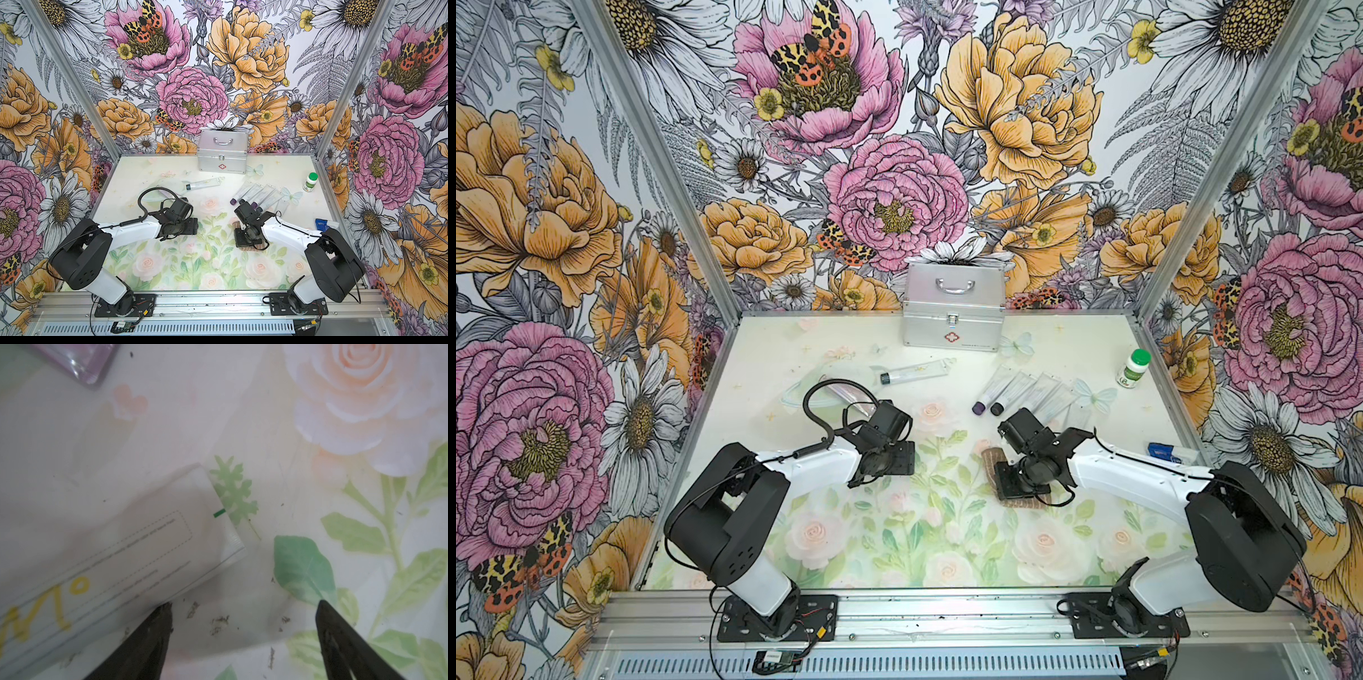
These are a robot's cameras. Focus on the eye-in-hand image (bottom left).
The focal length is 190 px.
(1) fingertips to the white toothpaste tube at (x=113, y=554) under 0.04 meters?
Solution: no
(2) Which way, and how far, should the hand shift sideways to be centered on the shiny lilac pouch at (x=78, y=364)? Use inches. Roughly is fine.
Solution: 3 inches to the left
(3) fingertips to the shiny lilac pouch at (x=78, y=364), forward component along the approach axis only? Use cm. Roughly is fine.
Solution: 4 centimeters
